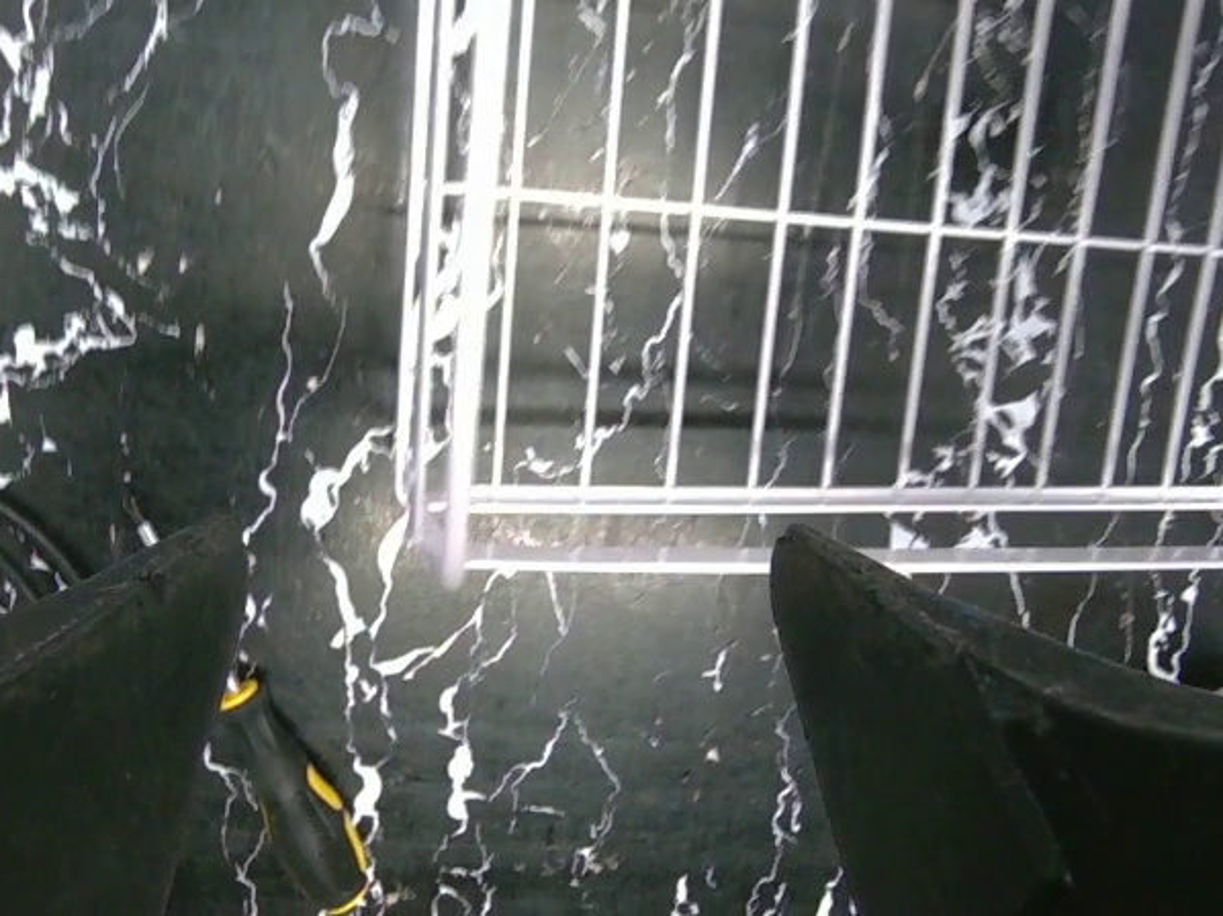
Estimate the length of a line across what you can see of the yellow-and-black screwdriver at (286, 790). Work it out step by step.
Physical size ≈ 2.5 cm
Opposite edges: (259, 803), (330, 772)
Apparent size = √((330 − 259)² + (803 − 772)²) = 77 px
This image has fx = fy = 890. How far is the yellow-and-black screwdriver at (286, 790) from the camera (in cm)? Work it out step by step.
Depth = focal length × physical size ÷ apparent size = 890 × 2.5 ÷ 77 = 28.9 cm
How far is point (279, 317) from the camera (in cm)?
28.0
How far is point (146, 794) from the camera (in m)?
0.110
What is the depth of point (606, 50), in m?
0.285
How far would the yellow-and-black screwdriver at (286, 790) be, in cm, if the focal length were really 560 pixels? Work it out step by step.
Depth = focal length × physical size ÷ apparent size = 560 × 2.5 ÷ 77 = 18.2 cm
